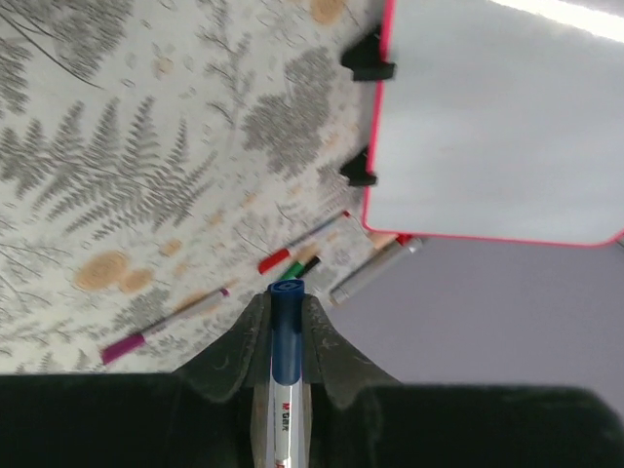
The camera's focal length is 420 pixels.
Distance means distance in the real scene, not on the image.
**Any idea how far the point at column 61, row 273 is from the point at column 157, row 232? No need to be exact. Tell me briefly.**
Best guess: 7 cm.

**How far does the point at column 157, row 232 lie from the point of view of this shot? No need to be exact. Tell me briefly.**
Estimated at 31 cm.

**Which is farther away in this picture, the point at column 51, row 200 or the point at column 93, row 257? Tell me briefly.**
That would be the point at column 93, row 257.

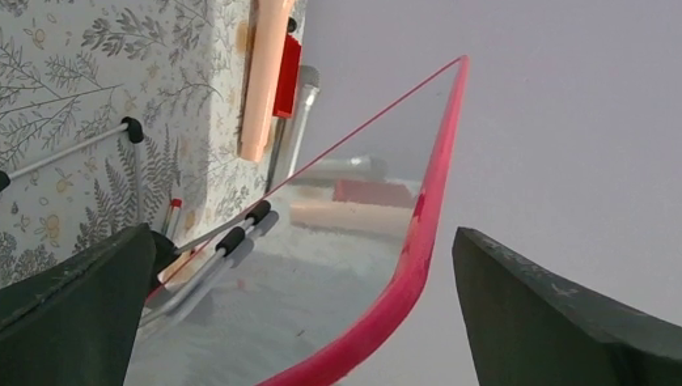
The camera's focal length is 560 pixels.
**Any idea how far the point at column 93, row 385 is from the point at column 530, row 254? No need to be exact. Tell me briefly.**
Best guess: 84 cm.

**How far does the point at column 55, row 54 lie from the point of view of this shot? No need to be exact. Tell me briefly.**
Estimated at 33 cm.

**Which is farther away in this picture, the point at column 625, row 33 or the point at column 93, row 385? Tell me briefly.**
That would be the point at column 625, row 33.

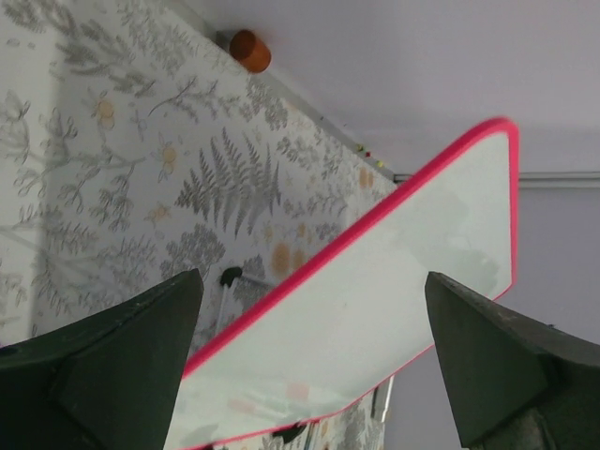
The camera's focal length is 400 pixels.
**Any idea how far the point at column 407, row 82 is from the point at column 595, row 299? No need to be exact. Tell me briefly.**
Best guess: 62 cm.

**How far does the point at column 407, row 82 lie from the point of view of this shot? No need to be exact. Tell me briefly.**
Estimated at 45 cm.

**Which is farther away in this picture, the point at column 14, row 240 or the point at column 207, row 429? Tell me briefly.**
That would be the point at column 207, row 429.

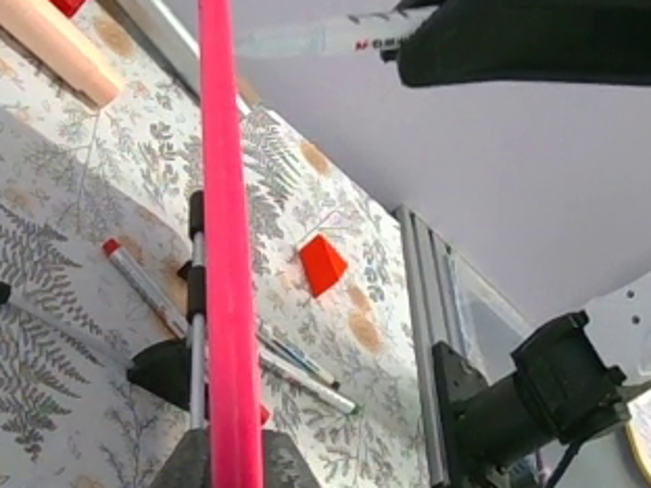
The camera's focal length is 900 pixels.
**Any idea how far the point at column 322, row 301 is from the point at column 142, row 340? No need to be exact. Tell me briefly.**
Best guess: 23 cm.

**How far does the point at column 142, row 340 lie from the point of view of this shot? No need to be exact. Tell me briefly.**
Estimated at 50 cm.

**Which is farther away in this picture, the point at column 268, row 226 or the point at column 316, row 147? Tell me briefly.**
That would be the point at column 316, row 147.

